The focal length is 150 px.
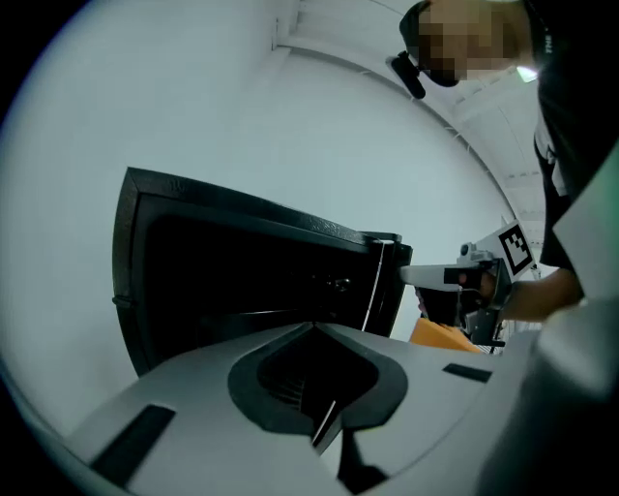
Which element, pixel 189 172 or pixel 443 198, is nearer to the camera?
pixel 189 172

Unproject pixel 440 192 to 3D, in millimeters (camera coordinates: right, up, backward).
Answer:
(1185, 512, -1055)

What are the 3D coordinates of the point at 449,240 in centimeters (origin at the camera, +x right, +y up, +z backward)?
(132.7, 6.4, -111.8)

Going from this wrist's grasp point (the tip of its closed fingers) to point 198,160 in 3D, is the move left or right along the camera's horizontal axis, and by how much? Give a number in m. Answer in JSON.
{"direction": "left", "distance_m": 0.576}

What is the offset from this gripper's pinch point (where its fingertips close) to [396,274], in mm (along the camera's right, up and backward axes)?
(151, 1, -145)

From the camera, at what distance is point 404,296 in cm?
104.2

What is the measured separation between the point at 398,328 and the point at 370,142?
1535 mm

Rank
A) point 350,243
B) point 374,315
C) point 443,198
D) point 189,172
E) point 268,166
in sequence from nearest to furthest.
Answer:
1. point 350,243
2. point 374,315
3. point 189,172
4. point 268,166
5. point 443,198

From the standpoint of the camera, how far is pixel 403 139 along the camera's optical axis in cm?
95.1

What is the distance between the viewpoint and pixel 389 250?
10.12 inches

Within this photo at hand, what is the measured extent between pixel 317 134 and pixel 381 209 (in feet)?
2.222

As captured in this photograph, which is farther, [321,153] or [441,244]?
[441,244]

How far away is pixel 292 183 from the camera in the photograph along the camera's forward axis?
0.830 m

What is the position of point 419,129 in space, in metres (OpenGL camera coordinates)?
(1.011, 1.124, -0.976)

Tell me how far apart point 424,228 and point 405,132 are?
0.860m

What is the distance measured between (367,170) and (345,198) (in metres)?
0.269

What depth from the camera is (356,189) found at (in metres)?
0.913

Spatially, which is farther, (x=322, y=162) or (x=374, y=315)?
(x=322, y=162)

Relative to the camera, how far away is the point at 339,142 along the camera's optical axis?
86.6 centimetres

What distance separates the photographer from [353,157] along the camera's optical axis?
893 millimetres

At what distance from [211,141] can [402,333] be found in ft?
6.554

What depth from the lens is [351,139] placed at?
878 mm

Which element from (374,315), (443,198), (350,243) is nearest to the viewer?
(350,243)

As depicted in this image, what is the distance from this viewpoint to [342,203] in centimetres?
90.6

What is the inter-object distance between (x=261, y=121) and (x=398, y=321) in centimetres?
181.2

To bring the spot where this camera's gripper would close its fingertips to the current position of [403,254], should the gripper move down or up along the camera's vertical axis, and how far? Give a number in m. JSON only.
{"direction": "up", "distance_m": 0.040}

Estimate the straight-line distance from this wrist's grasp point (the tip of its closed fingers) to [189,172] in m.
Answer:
0.816
